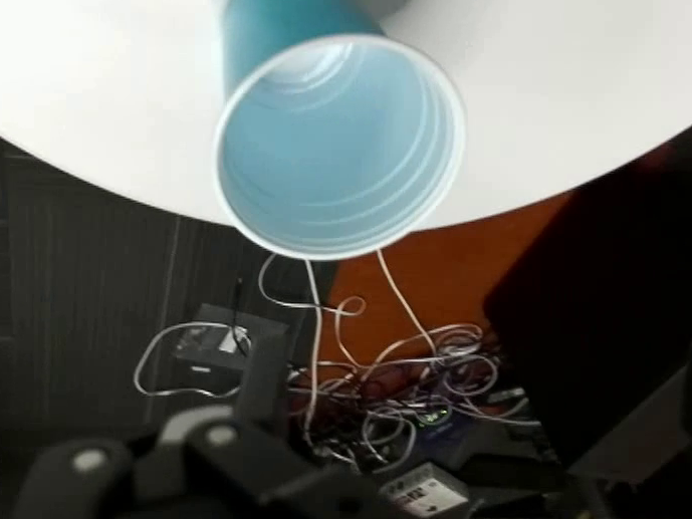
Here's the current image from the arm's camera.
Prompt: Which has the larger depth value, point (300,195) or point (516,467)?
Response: Point (516,467).

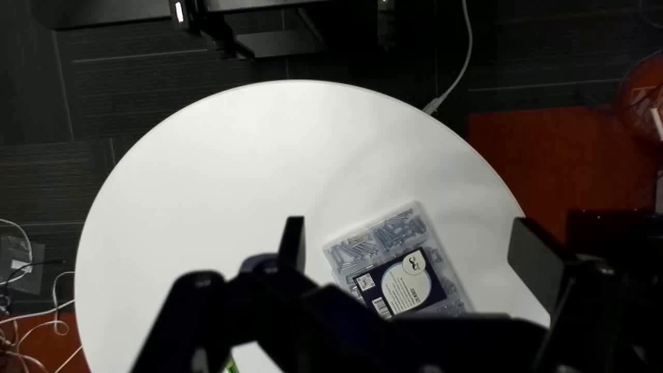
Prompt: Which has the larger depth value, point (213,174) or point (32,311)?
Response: Point (32,311).

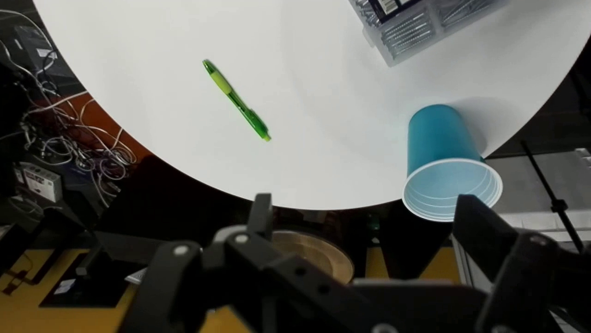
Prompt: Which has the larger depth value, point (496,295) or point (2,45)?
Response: Point (2,45).

